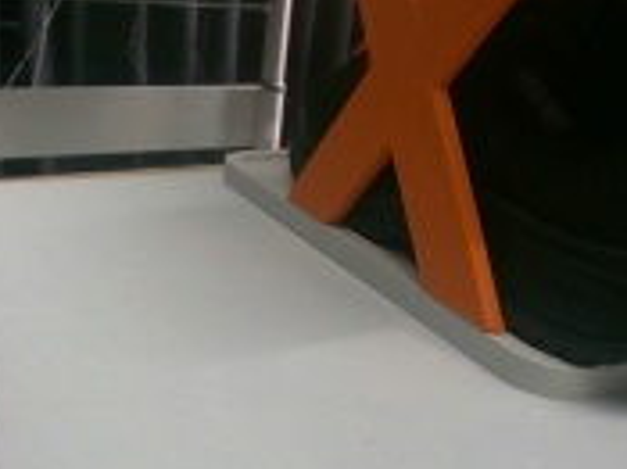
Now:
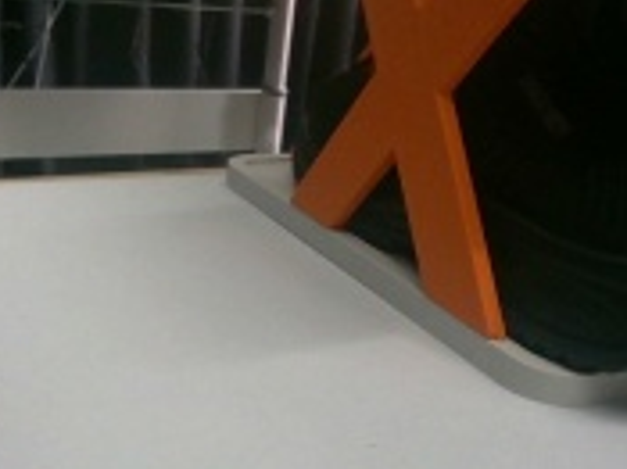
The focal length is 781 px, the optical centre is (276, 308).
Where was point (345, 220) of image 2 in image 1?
[343, 216]
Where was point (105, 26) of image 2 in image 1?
[102, 25]
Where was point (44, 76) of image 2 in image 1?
[42, 76]
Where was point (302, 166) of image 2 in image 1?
[299, 162]
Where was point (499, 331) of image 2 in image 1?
[498, 325]
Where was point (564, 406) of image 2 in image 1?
[564, 400]
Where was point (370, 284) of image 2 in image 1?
[369, 280]
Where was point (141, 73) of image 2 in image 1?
[139, 71]
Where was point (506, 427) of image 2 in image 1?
[506, 422]
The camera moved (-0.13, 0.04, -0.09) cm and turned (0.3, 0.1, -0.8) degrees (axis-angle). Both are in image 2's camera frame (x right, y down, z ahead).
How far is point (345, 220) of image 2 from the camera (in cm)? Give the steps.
Same point in image 1: (343, 216)
Lens distortion: small
Corrected for the turn = (343, 216) rotated by (-0.3, -0.1, 0.8) degrees = (343, 221)
Disparity in x = 343 - 345 = -2 px, too small to triangulate
Depth by eye ≈ 35.0 cm
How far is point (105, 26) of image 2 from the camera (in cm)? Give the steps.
Same point in image 1: (102, 25)
Lens distortion: small
Corrected for the turn = (102, 25) rotated by (-0.3, -0.1, 0.8) degrees = (105, 27)
Disparity in y = 27 - 26 = 1 px, too small to triangulate
Depth by eye ≈ 205.0 cm
